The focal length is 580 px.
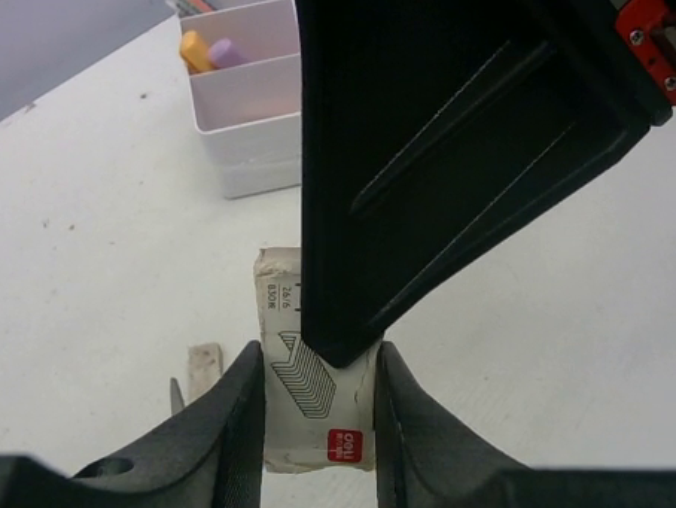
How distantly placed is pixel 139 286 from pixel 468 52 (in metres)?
0.385

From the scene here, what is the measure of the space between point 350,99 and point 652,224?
39.1cm

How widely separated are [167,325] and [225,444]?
0.347 metres

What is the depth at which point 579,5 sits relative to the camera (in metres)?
0.090

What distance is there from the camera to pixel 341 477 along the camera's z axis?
0.326 m

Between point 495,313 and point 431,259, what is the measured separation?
11.22 inches

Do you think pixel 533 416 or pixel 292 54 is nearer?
pixel 533 416

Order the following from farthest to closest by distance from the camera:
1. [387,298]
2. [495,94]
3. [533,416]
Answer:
1. [533,416]
2. [387,298]
3. [495,94]

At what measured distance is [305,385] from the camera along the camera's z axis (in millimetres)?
133

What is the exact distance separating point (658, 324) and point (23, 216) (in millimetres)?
511

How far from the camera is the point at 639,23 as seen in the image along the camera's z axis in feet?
0.299

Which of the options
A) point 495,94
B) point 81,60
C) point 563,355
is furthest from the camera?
point 81,60

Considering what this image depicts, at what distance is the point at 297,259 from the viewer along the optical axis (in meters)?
0.136

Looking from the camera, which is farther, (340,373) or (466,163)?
(340,373)

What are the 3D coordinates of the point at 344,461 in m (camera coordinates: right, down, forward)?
(0.002, 0.050, 0.137)

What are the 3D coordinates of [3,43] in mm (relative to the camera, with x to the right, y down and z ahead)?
(-354, -222, 631)

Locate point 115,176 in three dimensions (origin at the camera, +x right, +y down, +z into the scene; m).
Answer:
(-0.202, -0.070, 0.536)

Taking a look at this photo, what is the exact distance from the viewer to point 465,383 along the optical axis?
0.356 meters

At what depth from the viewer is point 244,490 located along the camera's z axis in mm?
93

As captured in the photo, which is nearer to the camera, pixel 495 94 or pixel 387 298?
pixel 495 94

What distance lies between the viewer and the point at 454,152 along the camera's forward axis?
0.360 feet

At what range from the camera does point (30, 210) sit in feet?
1.702

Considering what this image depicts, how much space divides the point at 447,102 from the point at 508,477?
86 mm
